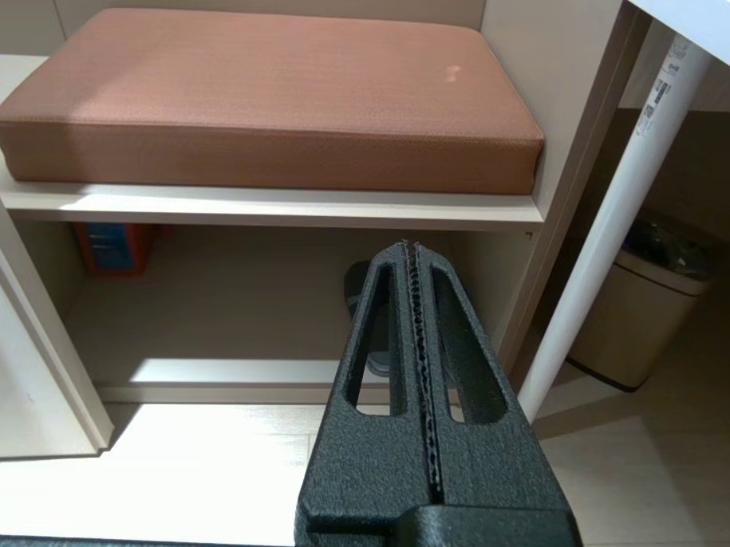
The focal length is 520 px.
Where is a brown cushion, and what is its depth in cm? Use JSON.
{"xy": [181, 96], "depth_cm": 65.6}
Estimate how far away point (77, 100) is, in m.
0.631
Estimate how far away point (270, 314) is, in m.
0.997
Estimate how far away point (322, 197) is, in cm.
67.2
